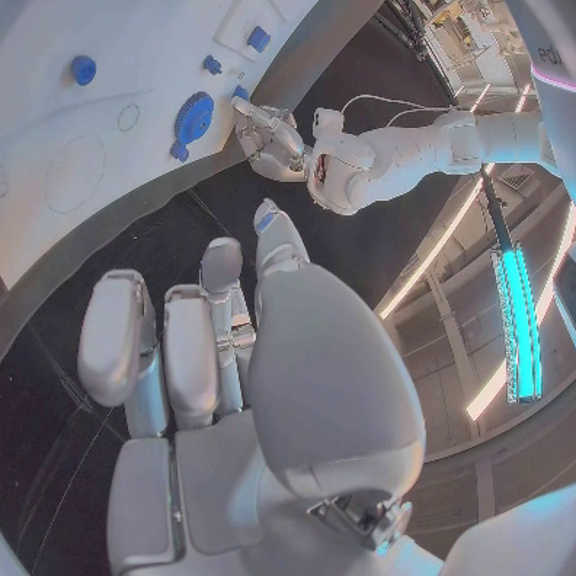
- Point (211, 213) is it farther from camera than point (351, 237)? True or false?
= false
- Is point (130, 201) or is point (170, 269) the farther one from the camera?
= point (170, 269)
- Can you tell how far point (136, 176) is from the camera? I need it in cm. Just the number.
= 17.8
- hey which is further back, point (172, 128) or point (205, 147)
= point (205, 147)
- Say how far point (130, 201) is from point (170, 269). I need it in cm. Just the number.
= 53.4
